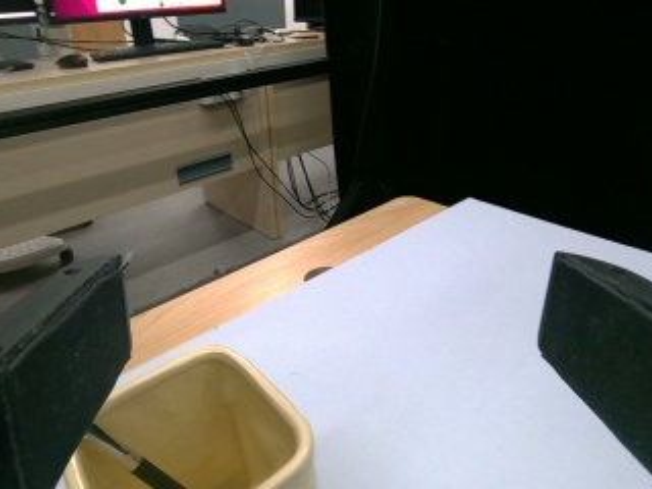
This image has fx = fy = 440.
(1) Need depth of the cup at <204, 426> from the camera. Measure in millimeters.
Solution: Around 220 millimetres.
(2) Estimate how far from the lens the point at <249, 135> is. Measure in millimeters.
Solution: Around 1572 millimetres.
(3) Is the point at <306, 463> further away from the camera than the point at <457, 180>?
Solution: No.
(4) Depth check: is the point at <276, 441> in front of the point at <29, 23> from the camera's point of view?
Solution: Yes.
